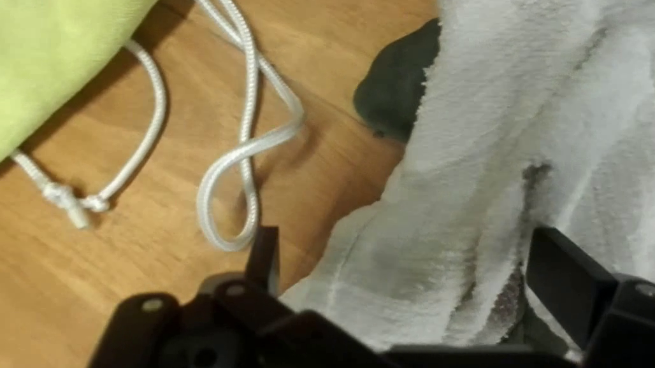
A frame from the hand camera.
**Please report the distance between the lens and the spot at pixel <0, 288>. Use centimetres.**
roughly 25 centimetres

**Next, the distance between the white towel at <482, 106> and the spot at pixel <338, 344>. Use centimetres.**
roughly 13 centimetres

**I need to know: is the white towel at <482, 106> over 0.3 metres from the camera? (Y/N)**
N

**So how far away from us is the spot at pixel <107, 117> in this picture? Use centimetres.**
roughly 25 centimetres

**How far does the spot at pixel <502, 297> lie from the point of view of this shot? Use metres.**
roughly 0.19 metres

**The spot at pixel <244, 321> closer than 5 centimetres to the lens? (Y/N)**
N

